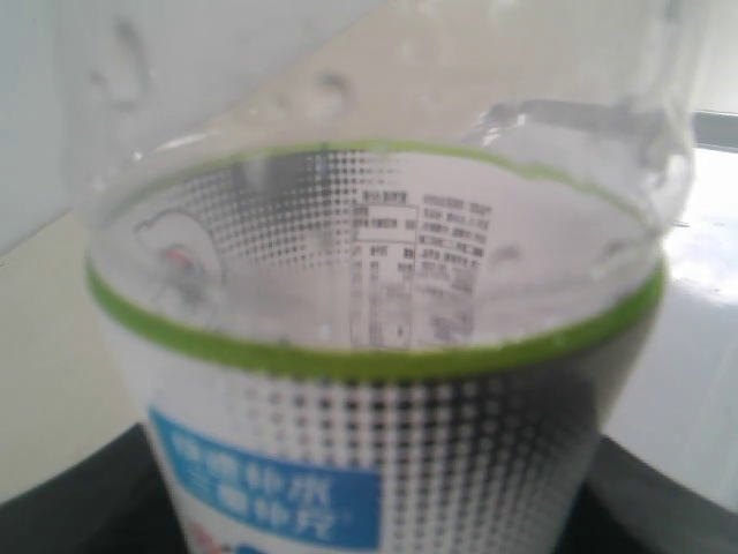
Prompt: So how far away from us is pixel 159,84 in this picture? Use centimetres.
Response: 45.6 centimetres

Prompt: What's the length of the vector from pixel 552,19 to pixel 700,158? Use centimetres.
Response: 26.2 centimetres

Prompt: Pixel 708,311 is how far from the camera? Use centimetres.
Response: 23.9 centimetres

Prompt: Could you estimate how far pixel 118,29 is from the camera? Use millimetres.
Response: 414 millimetres

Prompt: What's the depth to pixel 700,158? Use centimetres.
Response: 31.7 centimetres

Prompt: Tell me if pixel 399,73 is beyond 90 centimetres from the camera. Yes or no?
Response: no

